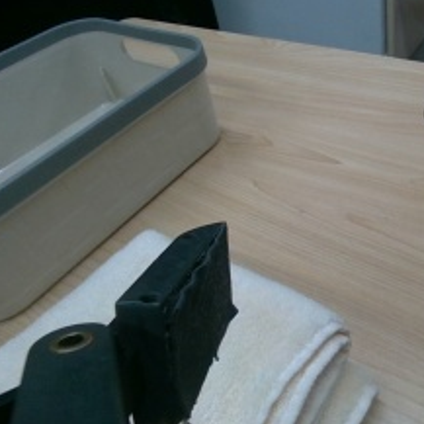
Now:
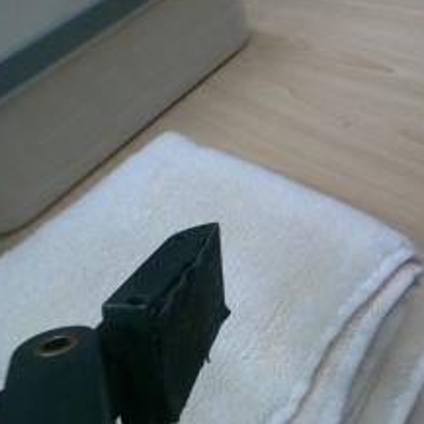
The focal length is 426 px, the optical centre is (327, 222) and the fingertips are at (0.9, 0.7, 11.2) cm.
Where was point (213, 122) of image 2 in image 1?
[188, 212]
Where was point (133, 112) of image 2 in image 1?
[119, 208]
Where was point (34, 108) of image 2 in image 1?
[35, 214]
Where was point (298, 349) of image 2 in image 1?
[249, 410]
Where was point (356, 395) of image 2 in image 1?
out of view
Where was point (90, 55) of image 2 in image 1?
[84, 167]
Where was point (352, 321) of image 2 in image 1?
[291, 385]
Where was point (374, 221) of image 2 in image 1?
[310, 302]
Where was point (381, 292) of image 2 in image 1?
[314, 360]
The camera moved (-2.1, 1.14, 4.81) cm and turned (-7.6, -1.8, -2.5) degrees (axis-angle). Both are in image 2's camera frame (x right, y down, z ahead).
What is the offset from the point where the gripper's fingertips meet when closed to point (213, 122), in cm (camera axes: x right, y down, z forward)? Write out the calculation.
Same point in image 1: (188, 212)
Lens distortion: small
Without the rotation = (188, 212) rotated by (7.6, 1.8, 2.5) degrees = (203, 150)
Parallax in y = 150 − 122 = 28 px
Pixels from centre = 150 − 222 = -72 px
Depth = (focal length × move down − pixels from centre × move ahead) / parallax = (426 × 1.14 − (-72) × 4.81) / 28 = (485.64 − (-346.32)) / 28 = 831.96 / 28 = 29.7 cm
Right of the camera = (x − centre x) × depth / focal length = (213 − 327) × 29.7 / 426 = -7.9 cm
Down from the camera = (y − centre y) × depth / focal length = (122 − 222) × 29.7 / 426 = -7.0 cm
Offset = (right, down, depth) − fingertips = (-7.9, -7.0, 29.7) − (0.9, 0.7, 11.2) = (-8.8, -7.7, 18.5) cm
Between the fingers? no
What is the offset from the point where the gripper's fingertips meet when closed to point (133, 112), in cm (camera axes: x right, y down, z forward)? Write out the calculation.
Same point in image 1: (119, 208)
Lens distortion: small
Without the rotation = (119, 208) rotated by (7.6, 1.8, 2.5) degrees = (134, 143)
Parallax in y = 143 − 112 = 31 px
Pixels from centre = 143 − 222 = -79 px
Depth = (focal length × move down − pixels from centre × move ahead) / parallax = (426 × 1.14 − (-79) × 4.81) / 31 = (485.64 − (-379.99)) / 31 = 865.63 / 31 = 27.9 cm
Right of the camera = (x − centre x) × depth / focal length = (133 − 327) × 27.9 / 426 = -12.7 cm
Down from the camera = (y − centre y) × depth / focal length = (112 − 222) × 27.9 / 426 = -7.2 cm
Offset = (right, down, depth) − fingertips = (-12.7, -7.2, 27.9) − (0.9, 0.7, 11.2) = (-13.6, -7.9, 16.7) cm
Between the fingers? no
